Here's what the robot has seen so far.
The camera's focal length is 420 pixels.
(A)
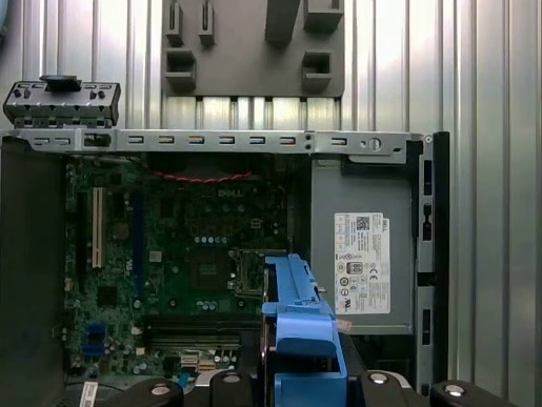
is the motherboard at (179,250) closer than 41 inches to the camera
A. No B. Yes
B
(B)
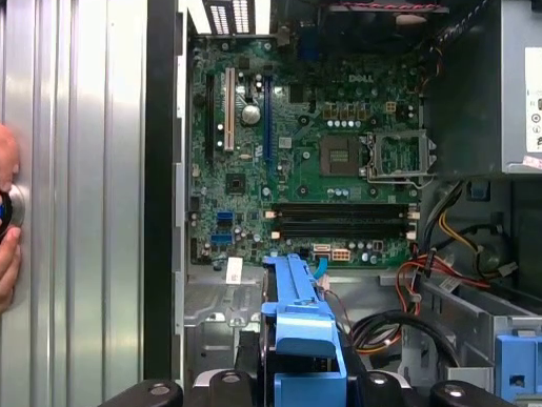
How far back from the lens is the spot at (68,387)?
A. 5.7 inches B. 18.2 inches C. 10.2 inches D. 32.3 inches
B
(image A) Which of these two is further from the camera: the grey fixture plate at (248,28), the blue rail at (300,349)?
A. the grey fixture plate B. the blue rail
A
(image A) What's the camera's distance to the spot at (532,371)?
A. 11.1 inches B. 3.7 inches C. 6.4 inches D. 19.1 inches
D
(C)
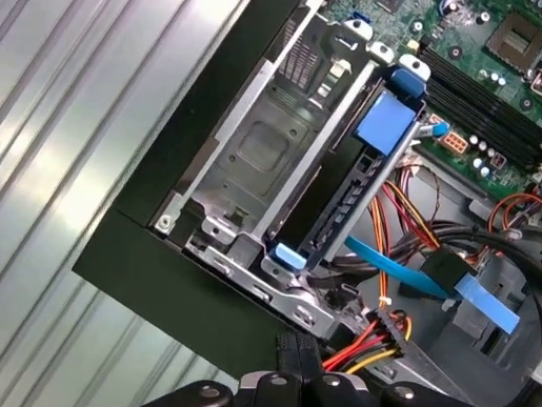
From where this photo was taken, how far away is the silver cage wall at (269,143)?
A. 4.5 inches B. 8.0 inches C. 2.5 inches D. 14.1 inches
D
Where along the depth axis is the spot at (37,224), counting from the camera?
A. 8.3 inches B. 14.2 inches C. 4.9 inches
B
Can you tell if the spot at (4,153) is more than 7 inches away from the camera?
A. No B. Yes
B
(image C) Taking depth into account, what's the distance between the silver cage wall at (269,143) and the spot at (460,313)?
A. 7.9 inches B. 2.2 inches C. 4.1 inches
A
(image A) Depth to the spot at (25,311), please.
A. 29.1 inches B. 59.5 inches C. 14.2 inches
C
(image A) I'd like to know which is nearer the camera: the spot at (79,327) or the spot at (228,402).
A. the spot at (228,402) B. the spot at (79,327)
A
